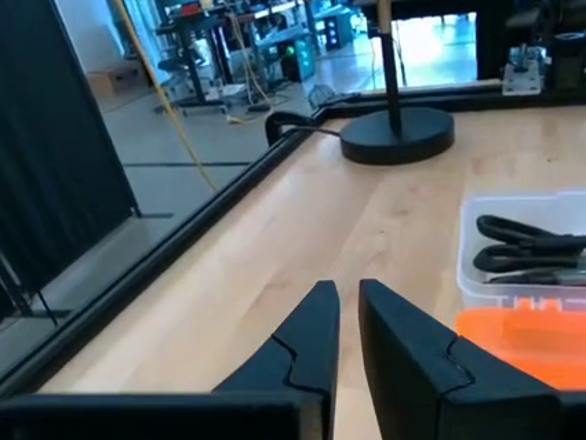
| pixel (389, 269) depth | 0.37 m |
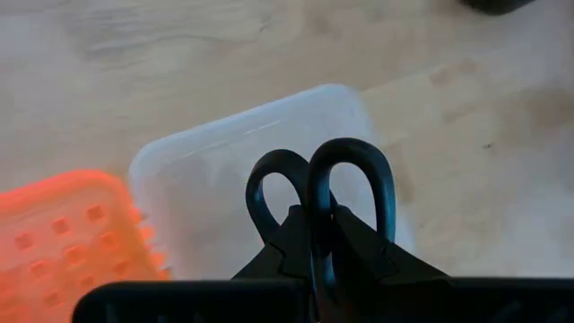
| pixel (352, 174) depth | 0.21 m |
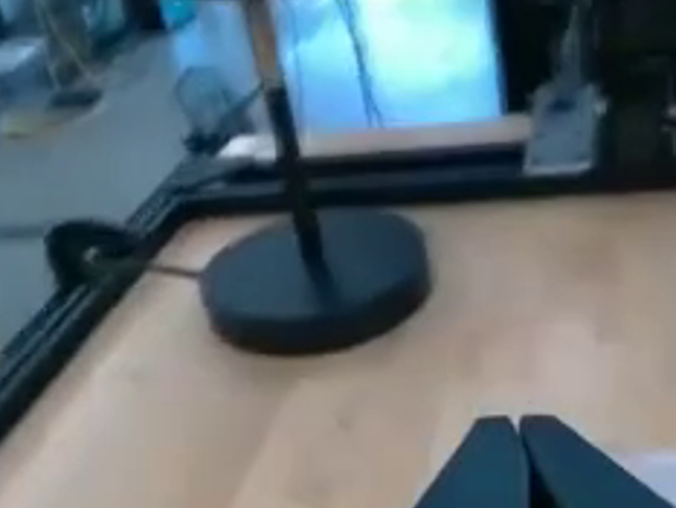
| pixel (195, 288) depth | 0.69 m |
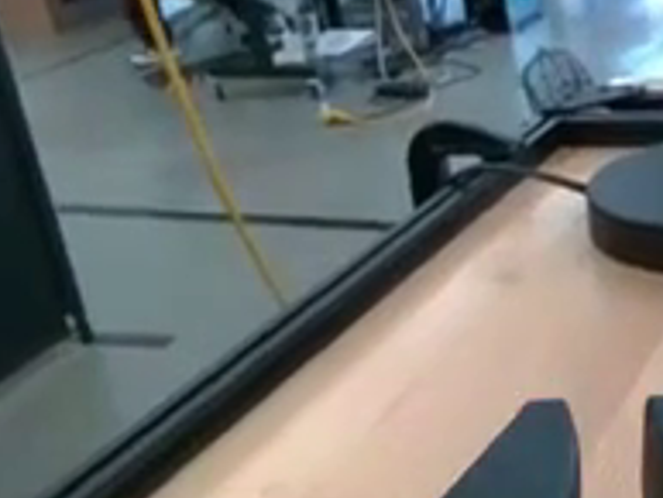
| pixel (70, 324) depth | 2.89 m |
